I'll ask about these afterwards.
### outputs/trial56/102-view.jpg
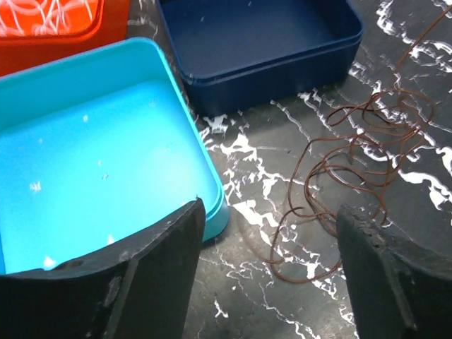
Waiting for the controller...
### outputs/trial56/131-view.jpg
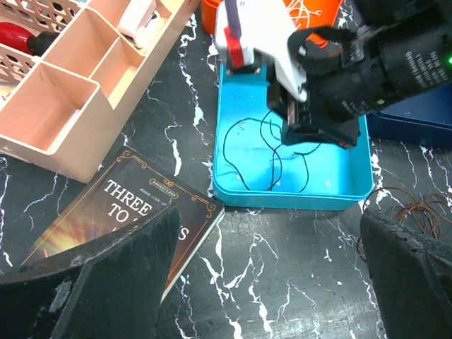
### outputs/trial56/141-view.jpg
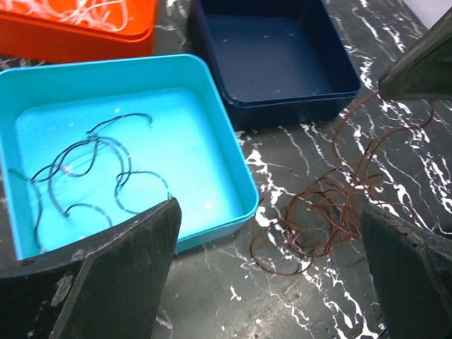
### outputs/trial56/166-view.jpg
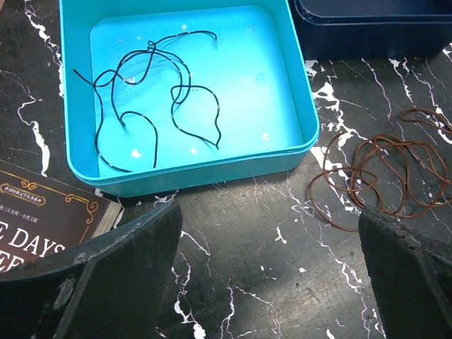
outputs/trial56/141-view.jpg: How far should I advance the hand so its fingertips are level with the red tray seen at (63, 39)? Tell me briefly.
Roughly 8.2 inches.

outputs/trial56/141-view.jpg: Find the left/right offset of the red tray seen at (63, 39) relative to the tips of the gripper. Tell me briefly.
Looks like 8.0 inches left.

